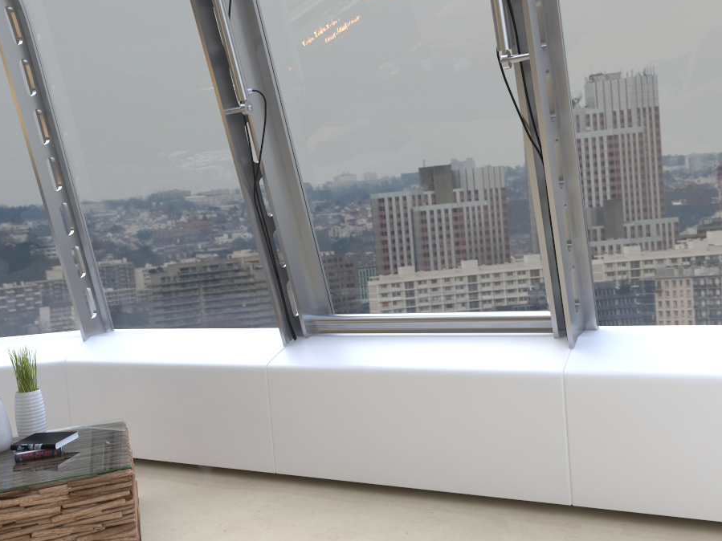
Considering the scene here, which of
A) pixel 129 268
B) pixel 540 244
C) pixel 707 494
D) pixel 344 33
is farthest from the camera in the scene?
pixel 129 268

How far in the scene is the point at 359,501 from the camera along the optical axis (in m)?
3.45

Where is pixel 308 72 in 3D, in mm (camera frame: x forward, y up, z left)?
(3596, 1002, 264)

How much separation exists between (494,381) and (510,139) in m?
1.11

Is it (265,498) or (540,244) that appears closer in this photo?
(540,244)

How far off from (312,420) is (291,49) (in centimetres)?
189

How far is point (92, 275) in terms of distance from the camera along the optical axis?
4.83 metres

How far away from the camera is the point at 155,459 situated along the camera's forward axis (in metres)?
4.18

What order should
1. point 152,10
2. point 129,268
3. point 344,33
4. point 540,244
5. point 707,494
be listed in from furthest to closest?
point 129,268, point 152,10, point 344,33, point 540,244, point 707,494

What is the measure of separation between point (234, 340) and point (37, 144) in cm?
170

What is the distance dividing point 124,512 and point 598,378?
2.03 metres

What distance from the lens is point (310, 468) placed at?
368 cm

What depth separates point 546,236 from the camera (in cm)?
318

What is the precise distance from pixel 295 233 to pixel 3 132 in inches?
82.6

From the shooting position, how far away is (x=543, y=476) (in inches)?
122

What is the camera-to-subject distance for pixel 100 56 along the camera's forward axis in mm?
4122

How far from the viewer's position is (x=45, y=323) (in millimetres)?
4951

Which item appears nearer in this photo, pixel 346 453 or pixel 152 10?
pixel 346 453

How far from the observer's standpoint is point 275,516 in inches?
132

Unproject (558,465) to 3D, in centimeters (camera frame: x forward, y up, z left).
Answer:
(307, -84, -85)

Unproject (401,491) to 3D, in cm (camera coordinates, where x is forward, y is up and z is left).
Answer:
(353, -109, -20)

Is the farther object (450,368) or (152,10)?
(152,10)

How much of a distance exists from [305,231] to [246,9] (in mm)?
1186
